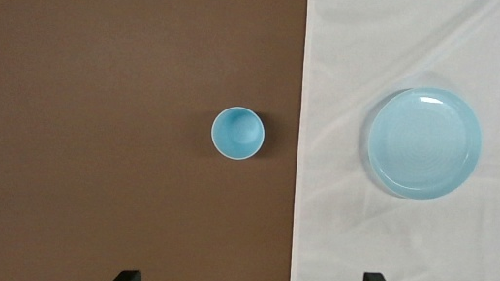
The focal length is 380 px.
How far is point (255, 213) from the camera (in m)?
0.650
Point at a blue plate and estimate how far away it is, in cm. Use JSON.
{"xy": [423, 141], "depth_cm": 62.3}
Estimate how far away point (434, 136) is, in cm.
62.2
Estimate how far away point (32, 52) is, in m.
0.618
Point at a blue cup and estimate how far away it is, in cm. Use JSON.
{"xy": [239, 132], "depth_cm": 61.8}
